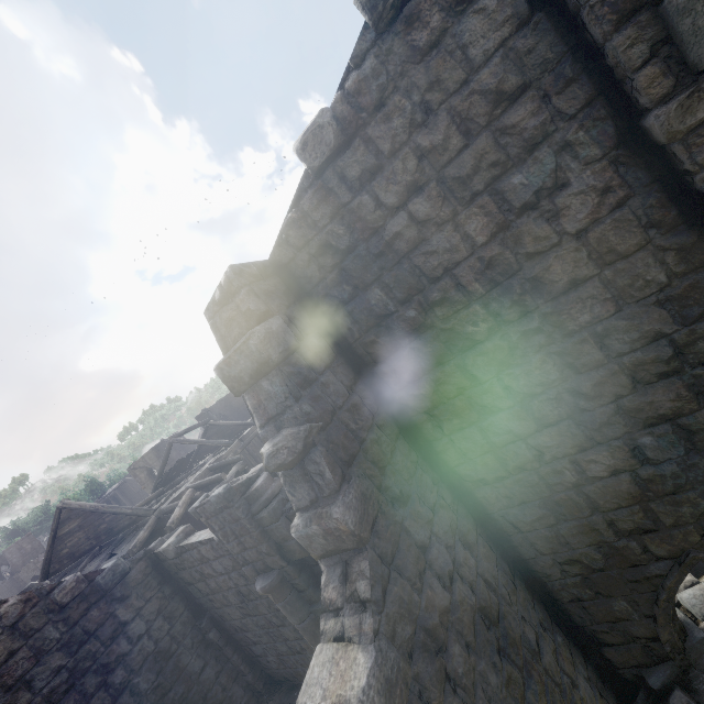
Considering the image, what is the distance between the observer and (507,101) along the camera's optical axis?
3.45 meters

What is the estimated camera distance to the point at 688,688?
5020 mm

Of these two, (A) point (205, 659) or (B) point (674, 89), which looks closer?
(B) point (674, 89)

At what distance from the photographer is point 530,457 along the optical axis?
4.75 meters

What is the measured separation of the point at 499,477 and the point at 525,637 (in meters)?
2.01

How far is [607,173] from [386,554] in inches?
172

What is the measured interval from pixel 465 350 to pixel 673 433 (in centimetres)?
247

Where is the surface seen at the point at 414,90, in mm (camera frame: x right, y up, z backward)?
(649, 2730, -3678)

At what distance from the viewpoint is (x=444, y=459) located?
5.24 metres

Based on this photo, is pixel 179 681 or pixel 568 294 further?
pixel 179 681

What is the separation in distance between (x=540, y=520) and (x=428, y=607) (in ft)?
7.84

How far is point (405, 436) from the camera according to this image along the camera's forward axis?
203 inches

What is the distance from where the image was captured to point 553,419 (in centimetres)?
445

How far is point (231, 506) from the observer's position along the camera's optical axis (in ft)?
23.1

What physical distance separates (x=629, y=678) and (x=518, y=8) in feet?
29.8

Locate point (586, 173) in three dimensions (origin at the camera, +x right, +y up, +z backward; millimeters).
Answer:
(2293, 1746, -3438)

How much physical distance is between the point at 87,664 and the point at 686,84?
45.0 feet

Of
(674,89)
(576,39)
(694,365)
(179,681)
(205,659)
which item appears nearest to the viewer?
(674,89)

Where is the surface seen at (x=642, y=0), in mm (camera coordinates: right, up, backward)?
(2238, 2703, -2707)

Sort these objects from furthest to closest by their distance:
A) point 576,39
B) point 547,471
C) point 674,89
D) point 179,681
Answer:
1. point 179,681
2. point 547,471
3. point 576,39
4. point 674,89

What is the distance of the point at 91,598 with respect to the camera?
8656 mm

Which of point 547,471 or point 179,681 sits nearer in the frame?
point 547,471

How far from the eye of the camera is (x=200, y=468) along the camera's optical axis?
1009 inches
